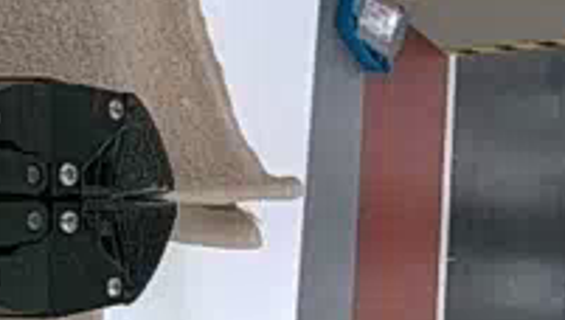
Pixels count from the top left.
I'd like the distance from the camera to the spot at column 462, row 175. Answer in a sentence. The spot at column 462, row 175 lies at roughly 3.26 metres from the camera.
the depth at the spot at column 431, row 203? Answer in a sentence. In this image, the depth of the spot at column 431, row 203 is roughly 2.90 metres.
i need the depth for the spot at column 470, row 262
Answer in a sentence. From the lens, the spot at column 470, row 262 is about 3.37 metres away.
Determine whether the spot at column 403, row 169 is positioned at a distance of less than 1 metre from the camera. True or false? false
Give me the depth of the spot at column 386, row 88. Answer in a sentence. From where the picture was taken, the spot at column 386, row 88 is about 2.50 metres away.
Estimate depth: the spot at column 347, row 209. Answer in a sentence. The spot at column 347, row 209 has a depth from the camera of 2.22 metres.
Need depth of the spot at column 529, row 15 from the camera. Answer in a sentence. Measured from the camera, the spot at column 529, row 15 is 2.30 metres away.
